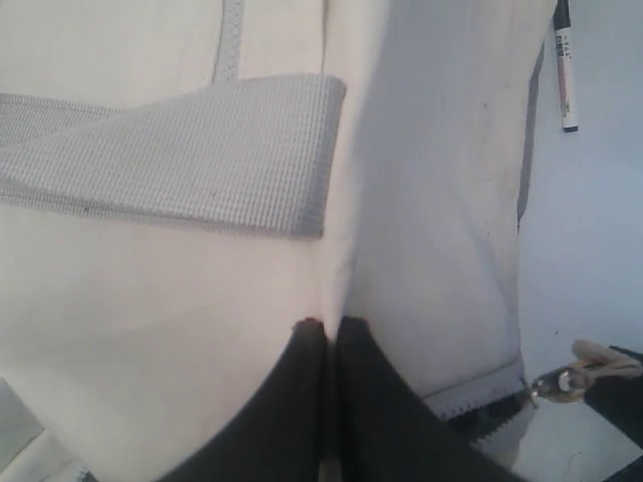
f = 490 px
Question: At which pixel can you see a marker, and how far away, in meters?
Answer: (565, 75), 0.509 meters

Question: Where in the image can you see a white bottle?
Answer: I can't spot any white bottle.

